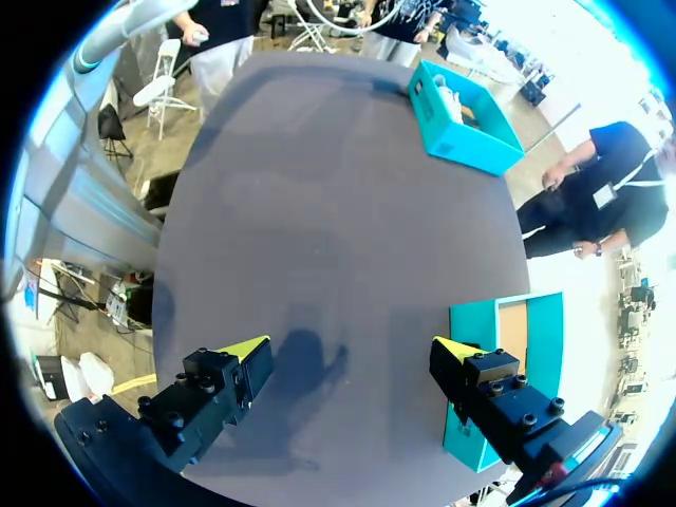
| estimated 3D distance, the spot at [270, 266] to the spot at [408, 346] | 0.31 meters |
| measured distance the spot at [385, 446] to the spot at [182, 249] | 0.59 meters |
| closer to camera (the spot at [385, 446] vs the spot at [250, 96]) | the spot at [385, 446] |
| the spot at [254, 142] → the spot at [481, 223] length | 0.62 meters |
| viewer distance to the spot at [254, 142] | 0.45 meters |
